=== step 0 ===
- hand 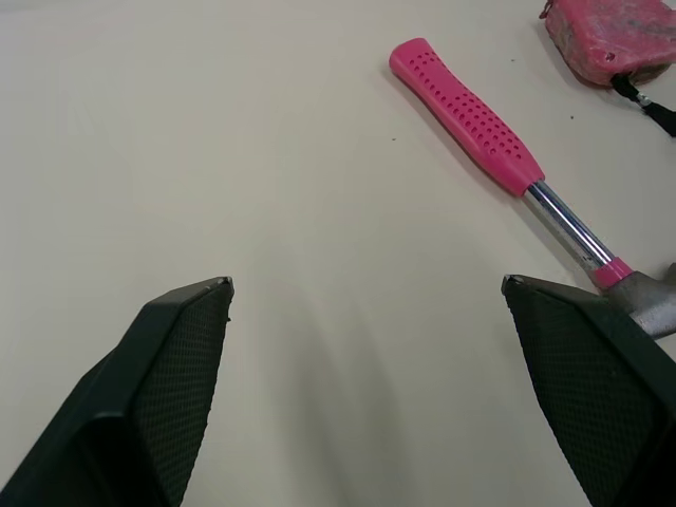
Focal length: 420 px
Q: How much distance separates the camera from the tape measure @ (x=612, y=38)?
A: 217 millimetres
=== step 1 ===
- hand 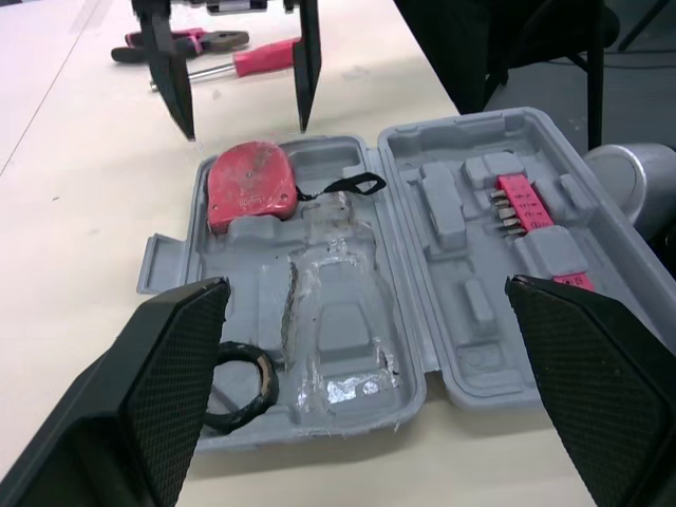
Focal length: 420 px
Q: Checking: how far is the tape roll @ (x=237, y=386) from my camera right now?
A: 202 millimetres
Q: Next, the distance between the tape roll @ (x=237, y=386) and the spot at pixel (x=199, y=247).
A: 97 millimetres
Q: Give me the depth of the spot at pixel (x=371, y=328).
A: 213 millimetres
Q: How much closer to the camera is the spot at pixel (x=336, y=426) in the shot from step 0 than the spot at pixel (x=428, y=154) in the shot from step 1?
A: 143 millimetres
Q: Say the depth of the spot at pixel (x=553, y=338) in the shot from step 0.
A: 80 millimetres
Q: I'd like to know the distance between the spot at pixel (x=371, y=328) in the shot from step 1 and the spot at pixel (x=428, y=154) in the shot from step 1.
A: 138 millimetres
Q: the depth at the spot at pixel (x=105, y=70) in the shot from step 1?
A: 471 millimetres
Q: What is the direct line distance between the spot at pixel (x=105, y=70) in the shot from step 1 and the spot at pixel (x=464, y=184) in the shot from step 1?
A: 436 millimetres
